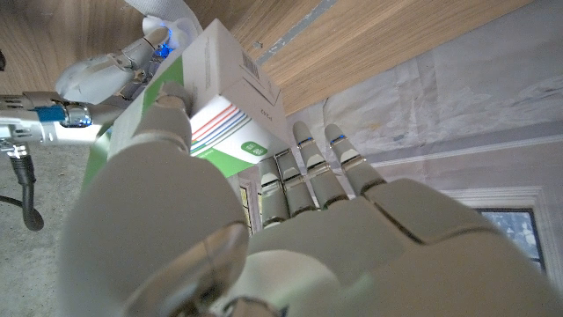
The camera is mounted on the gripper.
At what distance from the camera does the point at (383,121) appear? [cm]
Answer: It's roughly 45.8 centimetres from the lens.
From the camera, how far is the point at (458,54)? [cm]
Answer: Close to 37.1 centimetres.
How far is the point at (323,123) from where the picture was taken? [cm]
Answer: Somewhere near 57.2 centimetres.
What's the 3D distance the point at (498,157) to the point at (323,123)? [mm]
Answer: I'd say 353 millimetres.
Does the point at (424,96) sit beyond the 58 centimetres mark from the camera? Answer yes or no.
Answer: No
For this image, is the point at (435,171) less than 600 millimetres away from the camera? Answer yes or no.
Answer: Yes
